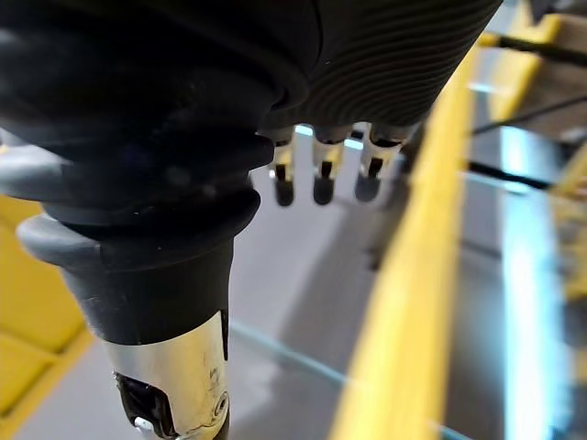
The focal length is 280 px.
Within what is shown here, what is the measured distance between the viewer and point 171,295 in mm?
70

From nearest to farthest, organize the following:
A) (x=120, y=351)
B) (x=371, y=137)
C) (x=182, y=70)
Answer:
(x=182, y=70) → (x=120, y=351) → (x=371, y=137)

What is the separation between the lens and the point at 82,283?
6.5 cm

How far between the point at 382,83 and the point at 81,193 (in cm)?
8.0

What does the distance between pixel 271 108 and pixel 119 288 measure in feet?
0.188

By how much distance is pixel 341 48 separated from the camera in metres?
0.066

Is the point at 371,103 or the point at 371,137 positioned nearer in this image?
the point at 371,103

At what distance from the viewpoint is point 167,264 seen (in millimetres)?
62

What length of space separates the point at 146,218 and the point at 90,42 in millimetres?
31

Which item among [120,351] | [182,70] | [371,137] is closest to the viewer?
[182,70]

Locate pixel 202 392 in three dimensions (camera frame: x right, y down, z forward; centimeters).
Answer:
(-2.7, 5.2, 9.0)

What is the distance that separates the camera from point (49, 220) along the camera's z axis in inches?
2.31

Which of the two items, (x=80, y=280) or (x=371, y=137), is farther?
(x=371, y=137)

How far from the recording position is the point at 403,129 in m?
0.107

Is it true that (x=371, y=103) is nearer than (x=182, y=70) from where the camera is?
No

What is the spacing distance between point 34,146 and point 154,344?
53 mm

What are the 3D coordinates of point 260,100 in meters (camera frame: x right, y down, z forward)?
(-0.006, -0.029, 0.062)

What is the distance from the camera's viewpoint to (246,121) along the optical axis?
63mm

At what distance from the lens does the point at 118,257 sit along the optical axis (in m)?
0.058

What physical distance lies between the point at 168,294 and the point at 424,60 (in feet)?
0.295

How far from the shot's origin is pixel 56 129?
0.156 feet

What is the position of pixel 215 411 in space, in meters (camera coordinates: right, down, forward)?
(-0.025, 0.063, 0.098)

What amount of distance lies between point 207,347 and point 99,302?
34 millimetres
